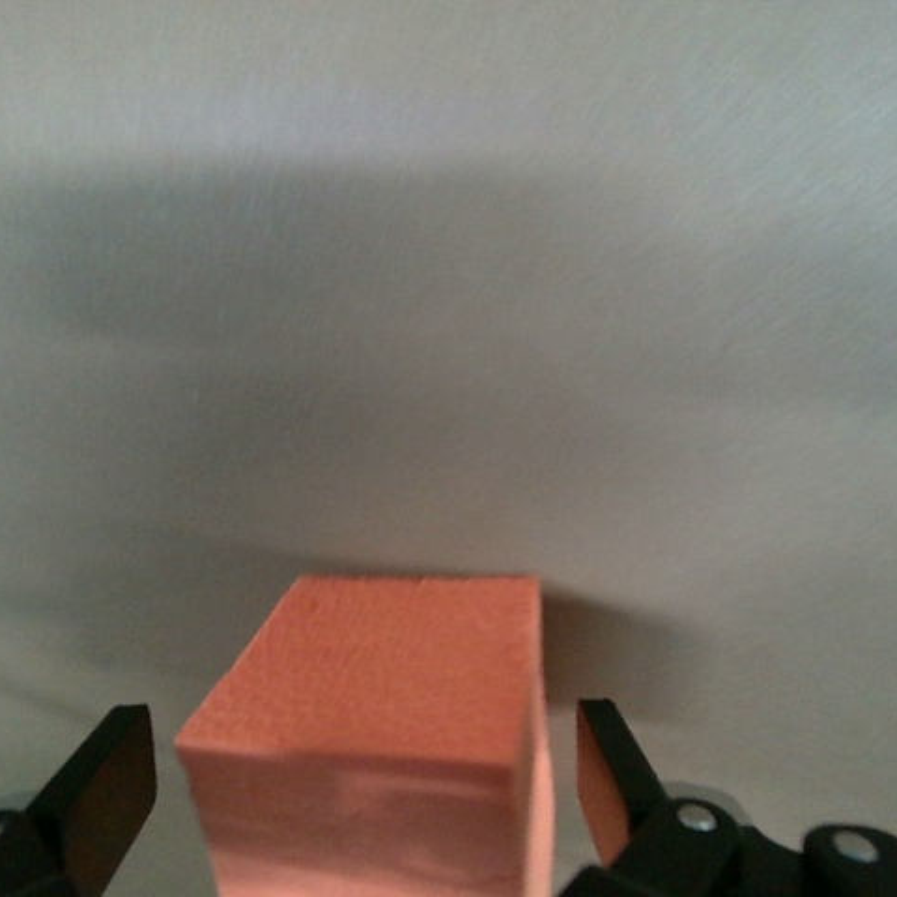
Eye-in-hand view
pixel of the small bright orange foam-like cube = [374, 731]
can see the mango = No
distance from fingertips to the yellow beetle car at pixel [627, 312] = Not in frame
